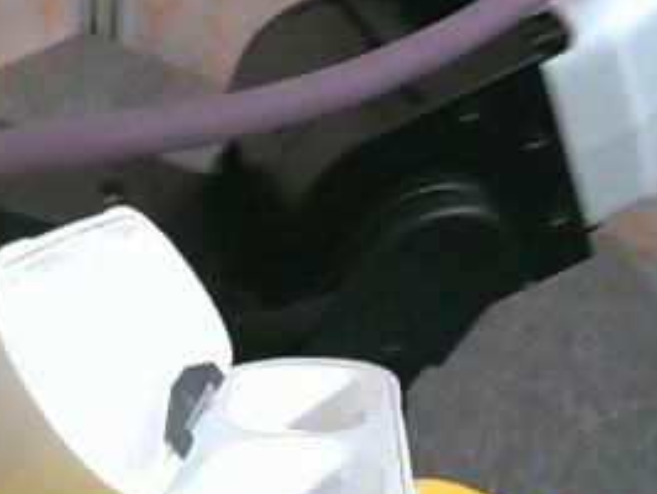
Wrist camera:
If I drew a straight line from the point at (574, 465) to the point at (584, 13), how long would it be?
(A) 29.5 centimetres
(B) 58.8 centimetres
(C) 41.7 centimetres
Answer:
(C) 41.7 centimetres
Compared with the point at (574, 465), is the point at (584, 13) farther from the camera?
(A) Yes
(B) No
Answer:
(B) No
what depth is the point at (443, 171) at
(A) 12.5 centimetres
(B) 7.9 centimetres
(C) 19.7 centimetres
Answer:
(C) 19.7 centimetres
how far is the point at (62, 384) from the point at (18, 188) in real life
(A) 8.2 centimetres
(B) 13.4 centimetres
(C) 5.0 centimetres
Answer:
(B) 13.4 centimetres
If I'm looking through this camera, how far away is the point at (18, 188)?
(A) 19.5 centimetres
(B) 13.3 centimetres
(C) 28.7 centimetres
(D) 42.3 centimetres
Answer:
(A) 19.5 centimetres
Judge whether the point at (300, 465) lies more than 3 centimetres away from the camera.
(A) No
(B) Yes
Answer:
(B) Yes
